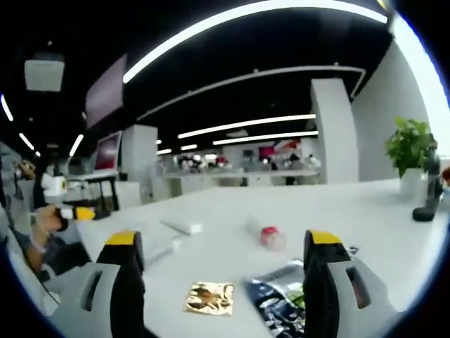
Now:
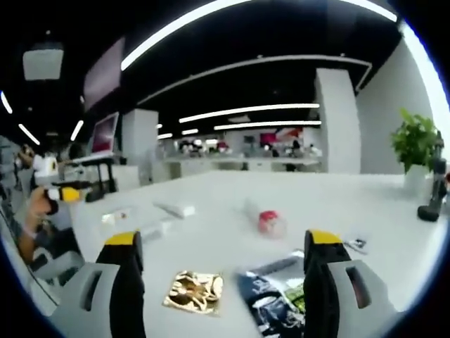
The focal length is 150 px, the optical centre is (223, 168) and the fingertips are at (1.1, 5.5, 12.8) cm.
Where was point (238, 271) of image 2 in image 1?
[245, 279]
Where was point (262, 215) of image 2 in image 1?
[264, 230]
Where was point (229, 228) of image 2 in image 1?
[234, 243]
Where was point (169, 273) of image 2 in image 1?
[185, 284]
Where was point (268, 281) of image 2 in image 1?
[272, 286]
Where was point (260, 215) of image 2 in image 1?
[262, 230]
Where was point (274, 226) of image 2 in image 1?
[275, 239]
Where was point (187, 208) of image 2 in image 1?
[193, 226]
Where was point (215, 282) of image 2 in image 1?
[226, 289]
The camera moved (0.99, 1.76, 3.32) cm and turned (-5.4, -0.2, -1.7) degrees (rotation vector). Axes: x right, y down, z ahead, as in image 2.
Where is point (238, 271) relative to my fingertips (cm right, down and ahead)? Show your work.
Match in image 1: (245, 279)
Lens distortion: too large to triangulate
Estimated depth: about 16.4 cm
Right of the camera: about 1.9 cm
Down from the camera: about 13.7 cm
From the fingertips = (right, down, depth) - fingertips = (1.9, 13.7, 16.4) - (1.1, 5.5, 12.8) = (0.8, 8.2, 3.6) cm
Between the fingers? no
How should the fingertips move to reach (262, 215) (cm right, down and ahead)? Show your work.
Match in image 1: (264, 230)
Lens distortion: small
With the camera's turn undone = (264, 230) rotated by (5.4, 0.2, 1.7) degrees = (262, 215)
Parallax in x = 262 - 262 = 0 px, too small to triangulate
Estimated depth: about 28.3 cm
Right of the camera: about 7.9 cm
Down from the camera: about 9.6 cm
From the fingertips = (right, down, depth) - fingertips = (7.9, 9.6, 28.3) - (1.1, 5.5, 12.8) = (6.8, 4.1, 15.5) cm
Between the fingers? no
